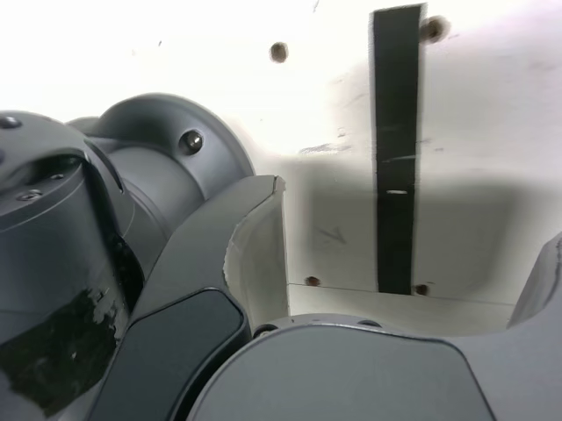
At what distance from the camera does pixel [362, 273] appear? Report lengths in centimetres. around 20.3 centimetres
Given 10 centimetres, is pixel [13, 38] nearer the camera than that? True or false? false
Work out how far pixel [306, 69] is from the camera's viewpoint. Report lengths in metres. around 0.154 metres
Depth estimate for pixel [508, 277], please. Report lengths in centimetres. around 17.7 centimetres
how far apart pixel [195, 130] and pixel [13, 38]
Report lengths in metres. around 0.121 metres
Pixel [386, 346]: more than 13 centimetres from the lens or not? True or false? false
